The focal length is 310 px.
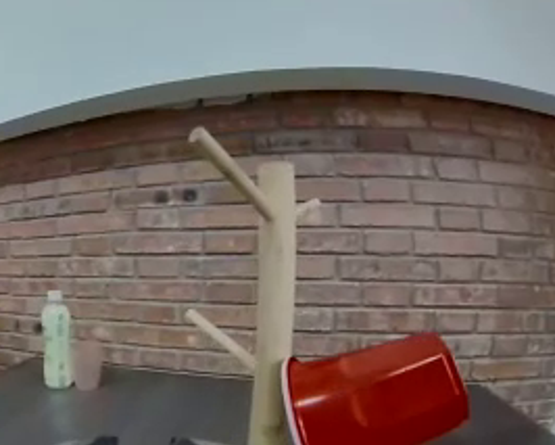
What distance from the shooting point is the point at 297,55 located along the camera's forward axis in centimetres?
67.5

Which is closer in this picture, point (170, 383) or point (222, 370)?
point (170, 383)

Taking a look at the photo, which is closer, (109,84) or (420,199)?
(109,84)

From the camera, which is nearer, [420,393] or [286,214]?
[420,393]

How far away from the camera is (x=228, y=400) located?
22.74 inches

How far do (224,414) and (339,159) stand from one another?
0.609 metres

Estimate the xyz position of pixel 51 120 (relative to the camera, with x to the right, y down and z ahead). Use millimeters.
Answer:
(-561, -303, 680)

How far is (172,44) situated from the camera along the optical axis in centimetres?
66.3

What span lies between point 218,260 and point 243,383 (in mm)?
298

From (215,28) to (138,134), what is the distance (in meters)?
0.321

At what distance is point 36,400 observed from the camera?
42.0cm

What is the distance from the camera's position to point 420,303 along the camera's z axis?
0.765 metres

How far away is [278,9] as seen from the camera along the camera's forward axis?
687 millimetres

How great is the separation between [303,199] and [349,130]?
0.664ft

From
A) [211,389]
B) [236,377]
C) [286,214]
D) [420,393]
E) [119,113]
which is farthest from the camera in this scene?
[119,113]

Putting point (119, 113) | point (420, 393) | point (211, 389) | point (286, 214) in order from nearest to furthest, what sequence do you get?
point (420, 393) < point (286, 214) < point (211, 389) < point (119, 113)

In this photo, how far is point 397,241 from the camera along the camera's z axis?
2.557 feet

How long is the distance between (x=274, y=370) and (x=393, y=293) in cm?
64.9

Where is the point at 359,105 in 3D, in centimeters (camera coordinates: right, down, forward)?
(20.8, -28.0, 81.4)

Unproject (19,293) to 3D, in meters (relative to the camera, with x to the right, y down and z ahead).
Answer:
(-0.734, 0.190, 0.686)

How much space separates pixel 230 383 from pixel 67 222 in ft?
1.995

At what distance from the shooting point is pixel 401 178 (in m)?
0.800

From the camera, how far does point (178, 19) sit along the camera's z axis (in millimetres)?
672
